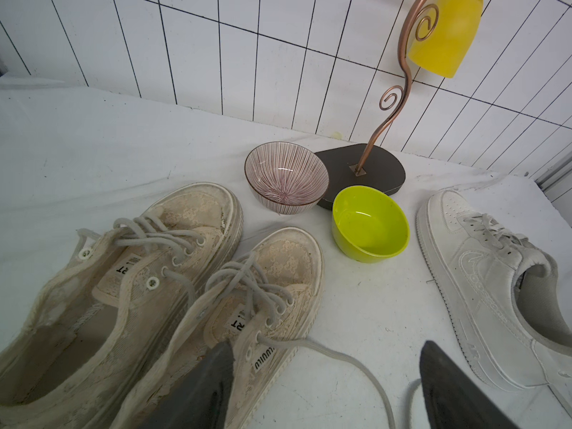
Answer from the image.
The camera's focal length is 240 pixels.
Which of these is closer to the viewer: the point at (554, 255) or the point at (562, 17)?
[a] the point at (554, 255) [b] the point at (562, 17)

[b] the point at (562, 17)

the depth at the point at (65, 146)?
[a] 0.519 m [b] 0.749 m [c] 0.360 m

[c] 0.360 m

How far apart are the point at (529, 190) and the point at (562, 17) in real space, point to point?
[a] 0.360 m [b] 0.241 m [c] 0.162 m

[a] 0.360 m

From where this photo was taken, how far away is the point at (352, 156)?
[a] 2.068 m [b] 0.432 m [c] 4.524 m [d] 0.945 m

[b] 0.432 m

